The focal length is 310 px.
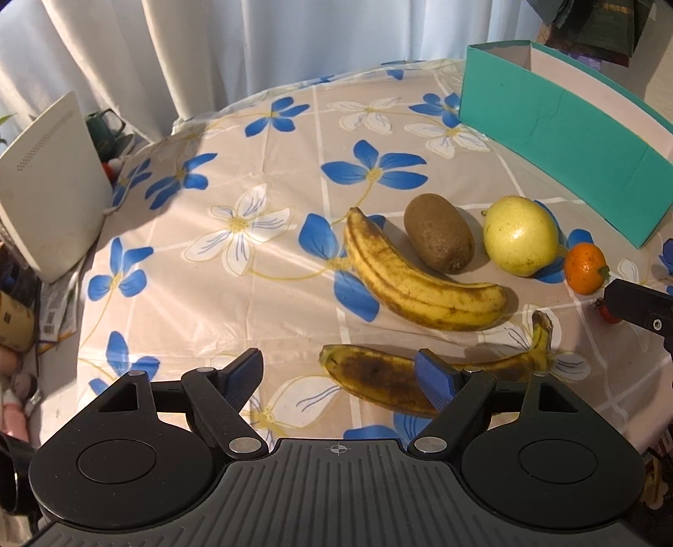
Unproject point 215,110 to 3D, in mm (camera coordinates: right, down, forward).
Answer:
(-219, -301, 480)

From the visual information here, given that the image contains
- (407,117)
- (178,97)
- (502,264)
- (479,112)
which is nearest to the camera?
(502,264)

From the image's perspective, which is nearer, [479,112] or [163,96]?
[479,112]

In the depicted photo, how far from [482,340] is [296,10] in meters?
0.54

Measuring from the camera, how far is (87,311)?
0.26m

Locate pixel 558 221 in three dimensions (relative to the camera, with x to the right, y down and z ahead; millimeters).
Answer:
(221, -56, 255)

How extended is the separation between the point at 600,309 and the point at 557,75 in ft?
1.29

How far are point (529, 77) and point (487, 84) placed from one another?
0.194 feet

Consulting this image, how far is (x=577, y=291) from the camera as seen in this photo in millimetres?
202

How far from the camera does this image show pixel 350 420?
7.38 inches

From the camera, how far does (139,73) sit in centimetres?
36.5

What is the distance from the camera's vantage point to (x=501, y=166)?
30.0 cm

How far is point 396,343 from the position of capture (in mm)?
209

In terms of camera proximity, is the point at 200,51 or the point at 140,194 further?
the point at 200,51

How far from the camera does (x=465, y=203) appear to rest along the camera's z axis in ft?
0.91

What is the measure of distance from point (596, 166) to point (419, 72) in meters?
0.33

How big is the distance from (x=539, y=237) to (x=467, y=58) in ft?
0.80

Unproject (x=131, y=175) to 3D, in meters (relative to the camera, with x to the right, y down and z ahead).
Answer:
(-0.308, -0.152, 0.379)

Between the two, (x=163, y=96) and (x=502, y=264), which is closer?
(x=502, y=264)

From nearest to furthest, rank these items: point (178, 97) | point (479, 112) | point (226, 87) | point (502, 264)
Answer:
point (502, 264)
point (479, 112)
point (178, 97)
point (226, 87)

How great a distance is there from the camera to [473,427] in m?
0.07

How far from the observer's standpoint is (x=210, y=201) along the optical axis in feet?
1.03

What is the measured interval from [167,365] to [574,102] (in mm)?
442
